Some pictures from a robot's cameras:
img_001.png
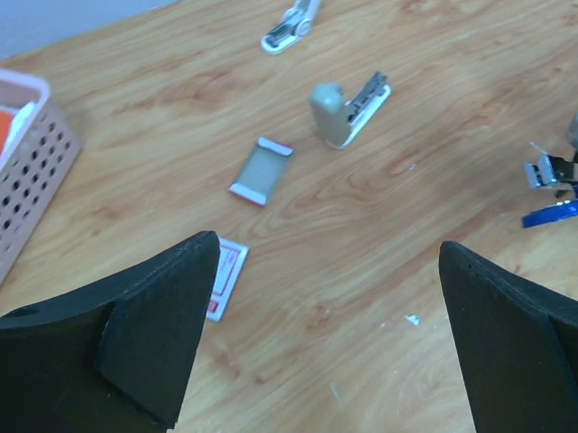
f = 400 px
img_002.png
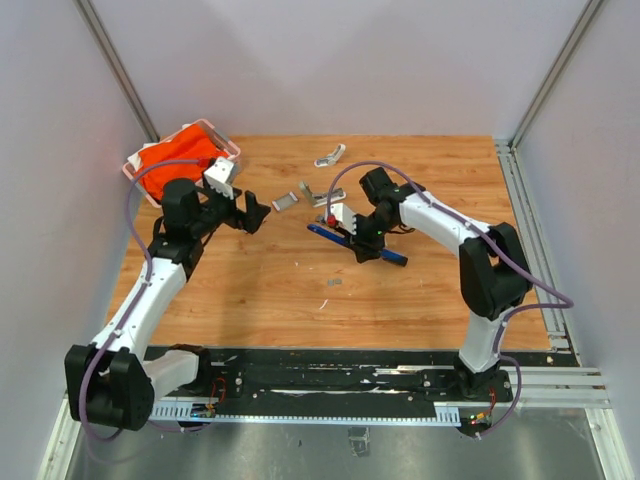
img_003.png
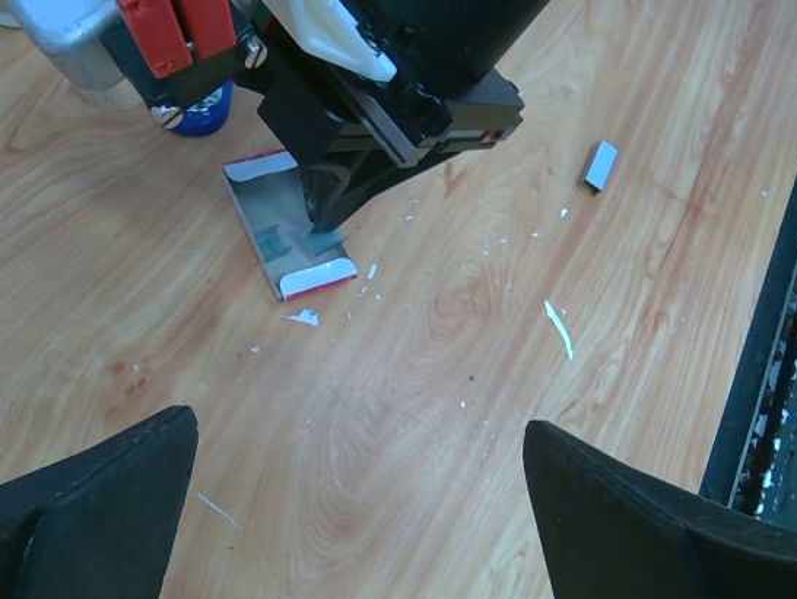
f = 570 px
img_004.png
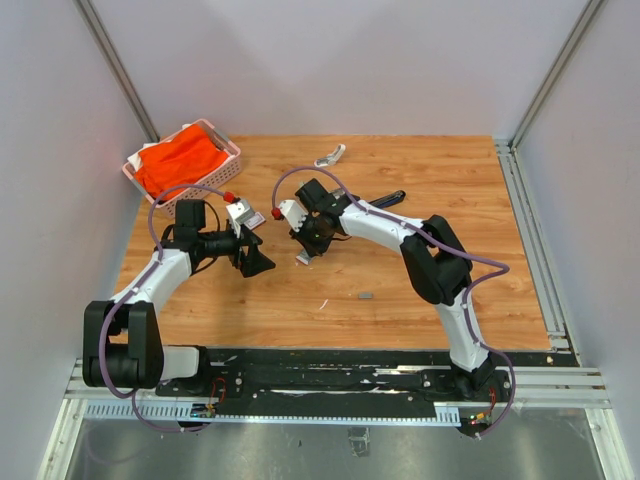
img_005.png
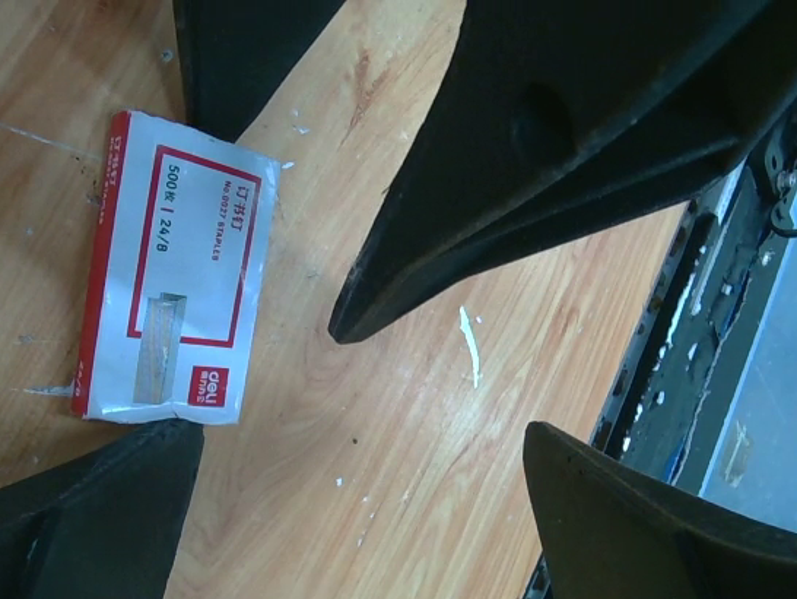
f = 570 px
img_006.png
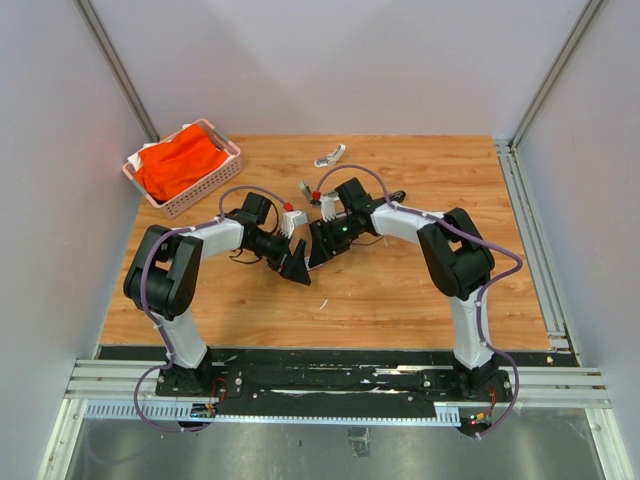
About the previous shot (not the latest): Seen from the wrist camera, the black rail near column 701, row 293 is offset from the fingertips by 208 millimetres to the right.
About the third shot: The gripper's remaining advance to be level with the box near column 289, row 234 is 138 millimetres.
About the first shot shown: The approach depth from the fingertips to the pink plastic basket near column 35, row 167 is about 150 millimetres.
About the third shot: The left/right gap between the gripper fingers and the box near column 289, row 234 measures 36 millimetres to the left.
